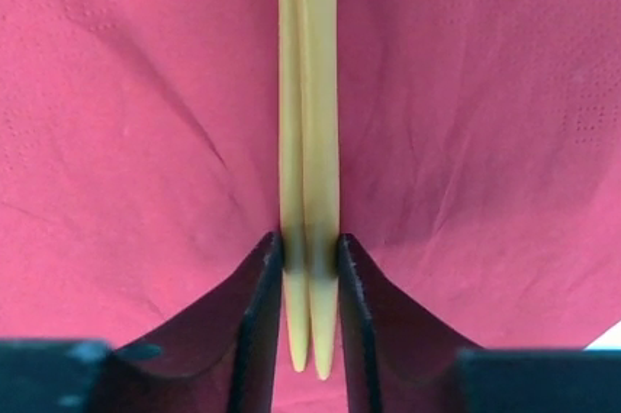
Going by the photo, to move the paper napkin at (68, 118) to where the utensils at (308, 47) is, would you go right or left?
right

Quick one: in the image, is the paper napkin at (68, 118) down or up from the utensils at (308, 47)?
down

